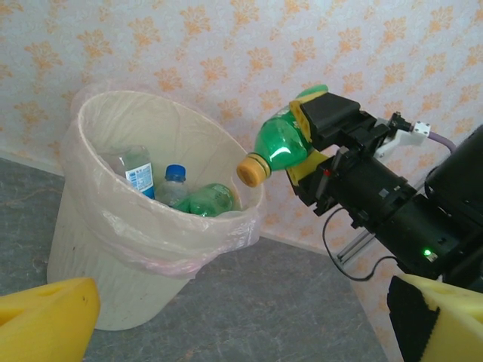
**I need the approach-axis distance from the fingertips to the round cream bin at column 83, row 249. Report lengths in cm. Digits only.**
21.6

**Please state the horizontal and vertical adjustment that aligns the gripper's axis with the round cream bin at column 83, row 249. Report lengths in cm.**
19.3 to the left and 15.9 down

